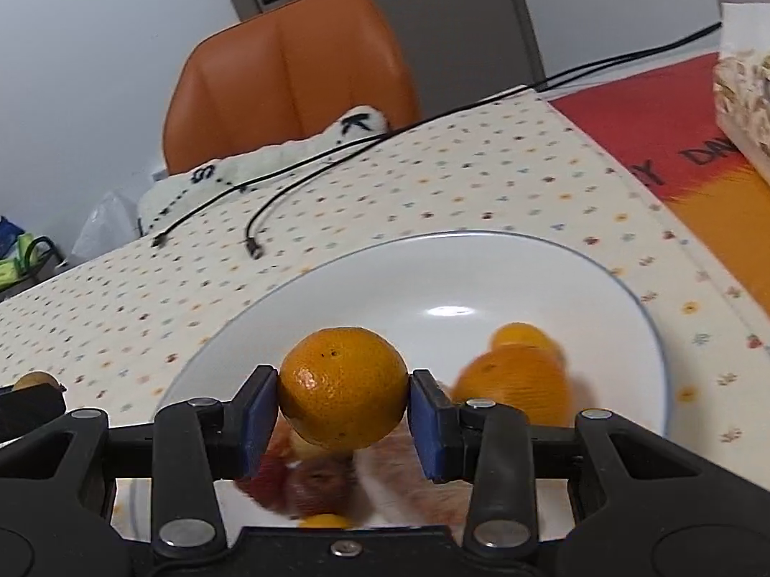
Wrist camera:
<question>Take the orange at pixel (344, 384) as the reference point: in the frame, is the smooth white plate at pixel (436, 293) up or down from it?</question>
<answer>Up</answer>
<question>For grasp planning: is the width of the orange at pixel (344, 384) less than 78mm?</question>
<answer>Yes</answer>
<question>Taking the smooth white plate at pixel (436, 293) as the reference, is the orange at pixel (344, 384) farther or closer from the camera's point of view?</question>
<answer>Closer</answer>
